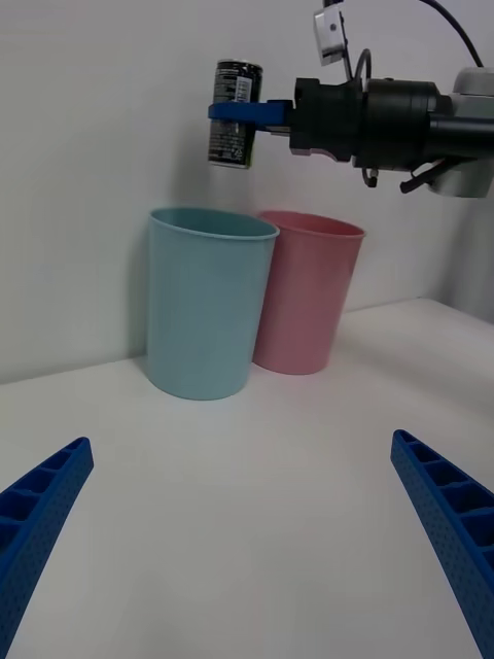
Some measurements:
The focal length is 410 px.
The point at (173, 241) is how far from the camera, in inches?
16.8 inches.
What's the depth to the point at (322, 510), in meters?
0.367 meters.
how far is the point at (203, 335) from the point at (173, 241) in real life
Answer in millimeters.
110 millimeters.
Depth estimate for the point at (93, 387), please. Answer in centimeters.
50.3 centimeters.
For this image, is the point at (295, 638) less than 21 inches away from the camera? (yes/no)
Yes.
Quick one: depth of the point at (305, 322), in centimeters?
55.5 centimeters.
